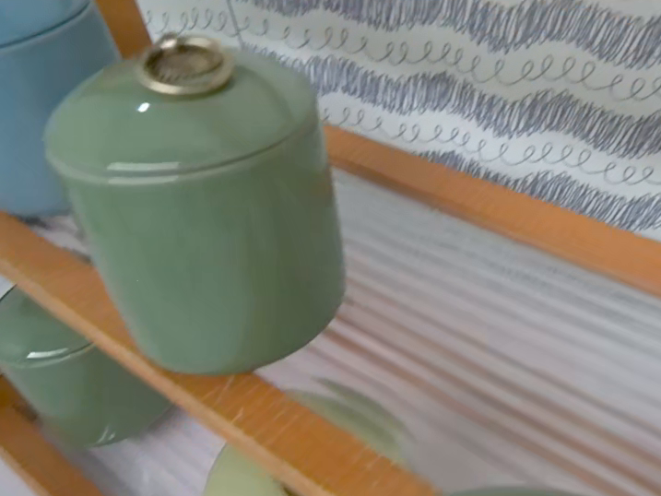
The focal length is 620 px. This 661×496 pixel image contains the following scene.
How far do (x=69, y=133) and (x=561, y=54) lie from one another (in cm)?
26.5

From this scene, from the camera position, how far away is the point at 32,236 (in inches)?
12.39

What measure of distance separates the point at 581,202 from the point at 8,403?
0.377 m

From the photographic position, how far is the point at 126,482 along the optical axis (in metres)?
0.393

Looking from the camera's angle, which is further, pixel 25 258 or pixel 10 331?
pixel 10 331

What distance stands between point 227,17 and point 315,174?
0.326 m

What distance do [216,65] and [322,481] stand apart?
0.113 metres

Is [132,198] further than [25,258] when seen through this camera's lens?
No

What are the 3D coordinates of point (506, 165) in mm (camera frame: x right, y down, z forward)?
(123, -54, 416)

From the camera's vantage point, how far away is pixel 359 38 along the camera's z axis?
431mm

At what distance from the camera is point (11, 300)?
387 millimetres

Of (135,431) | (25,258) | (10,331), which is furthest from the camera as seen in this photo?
(135,431)

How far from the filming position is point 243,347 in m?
0.211

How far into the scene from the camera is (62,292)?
0.915 ft

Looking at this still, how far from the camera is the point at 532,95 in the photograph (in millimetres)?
374

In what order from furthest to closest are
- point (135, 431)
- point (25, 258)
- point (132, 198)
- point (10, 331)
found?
point (135, 431), point (10, 331), point (25, 258), point (132, 198)

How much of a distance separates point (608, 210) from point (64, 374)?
0.326 meters

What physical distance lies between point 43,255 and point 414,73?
0.236 meters

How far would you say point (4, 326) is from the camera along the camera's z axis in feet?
1.235

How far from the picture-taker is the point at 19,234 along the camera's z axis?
0.318 m

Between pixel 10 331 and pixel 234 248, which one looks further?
pixel 10 331

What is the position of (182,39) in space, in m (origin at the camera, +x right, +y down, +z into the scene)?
(-0.038, -0.054, 0.196)

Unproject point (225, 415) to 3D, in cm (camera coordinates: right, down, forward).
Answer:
(-3.0, 4.9, 20.9)
